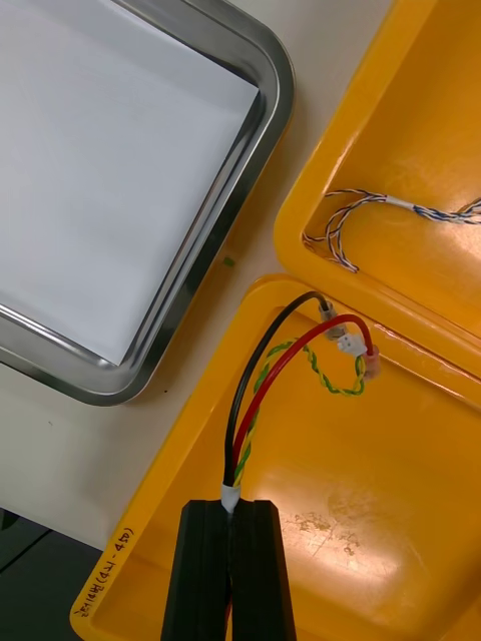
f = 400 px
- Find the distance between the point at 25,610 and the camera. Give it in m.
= 0.758
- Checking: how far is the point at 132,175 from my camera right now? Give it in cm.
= 26.0
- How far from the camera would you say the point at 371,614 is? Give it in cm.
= 35.8
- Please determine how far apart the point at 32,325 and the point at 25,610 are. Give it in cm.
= 77.2
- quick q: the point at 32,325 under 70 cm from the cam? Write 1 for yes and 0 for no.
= 1
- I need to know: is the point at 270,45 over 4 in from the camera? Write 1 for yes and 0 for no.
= 1
